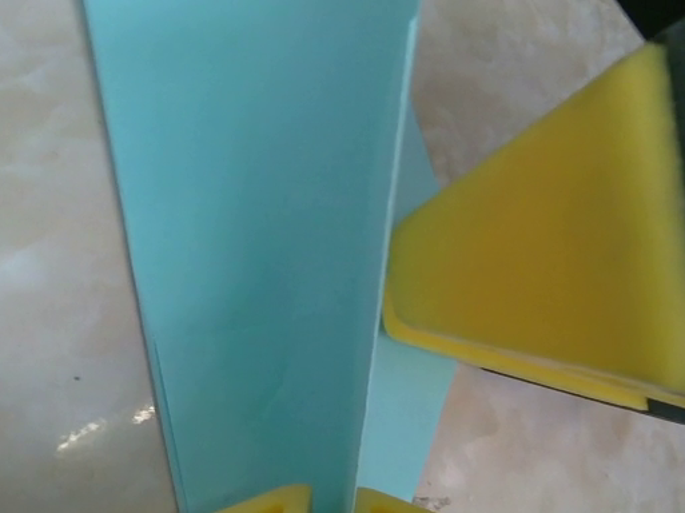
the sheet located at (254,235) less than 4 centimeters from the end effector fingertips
no

